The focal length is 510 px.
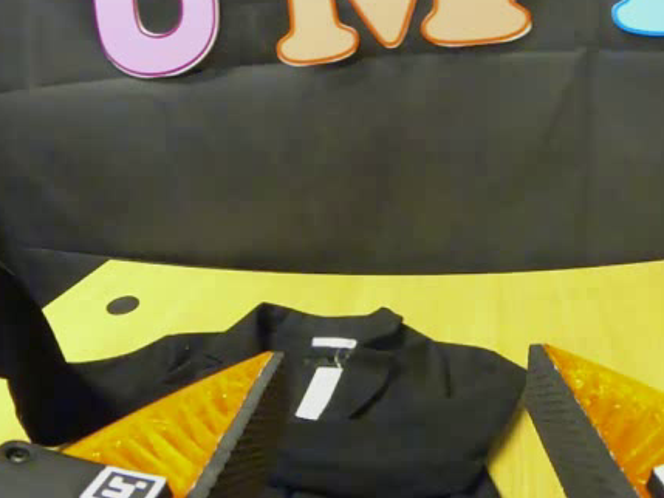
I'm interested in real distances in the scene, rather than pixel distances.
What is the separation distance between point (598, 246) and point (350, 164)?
39.8 centimetres

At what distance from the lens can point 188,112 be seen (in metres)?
0.77

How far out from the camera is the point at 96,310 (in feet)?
2.46

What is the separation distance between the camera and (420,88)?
661 millimetres

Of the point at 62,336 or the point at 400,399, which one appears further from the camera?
the point at 62,336

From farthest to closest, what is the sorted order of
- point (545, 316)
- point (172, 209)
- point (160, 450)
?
point (172, 209) → point (545, 316) → point (160, 450)

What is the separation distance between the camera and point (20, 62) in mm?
804

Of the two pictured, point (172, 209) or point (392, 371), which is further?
point (172, 209)

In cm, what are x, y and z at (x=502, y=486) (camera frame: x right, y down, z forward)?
(13.5, 23.4, 37.2)

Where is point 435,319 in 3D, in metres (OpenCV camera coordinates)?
(0.128, 0.101, 0.628)

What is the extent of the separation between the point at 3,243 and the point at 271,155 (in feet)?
2.51

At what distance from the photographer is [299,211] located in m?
0.79

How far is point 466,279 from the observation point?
70.3cm

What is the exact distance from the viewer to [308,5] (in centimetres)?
63.4

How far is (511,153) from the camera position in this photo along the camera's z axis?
66.9cm

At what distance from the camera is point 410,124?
0.69m

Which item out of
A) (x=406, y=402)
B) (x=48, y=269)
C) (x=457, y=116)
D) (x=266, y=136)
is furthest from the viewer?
(x=48, y=269)

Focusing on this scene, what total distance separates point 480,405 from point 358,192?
0.42 metres

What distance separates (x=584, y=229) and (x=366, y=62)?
421mm

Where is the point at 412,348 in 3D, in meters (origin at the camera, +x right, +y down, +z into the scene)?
(0.085, 0.124, 0.542)

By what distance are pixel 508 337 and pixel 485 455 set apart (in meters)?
0.21

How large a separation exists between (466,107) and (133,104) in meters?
0.54

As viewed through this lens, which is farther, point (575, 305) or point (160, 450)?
point (575, 305)
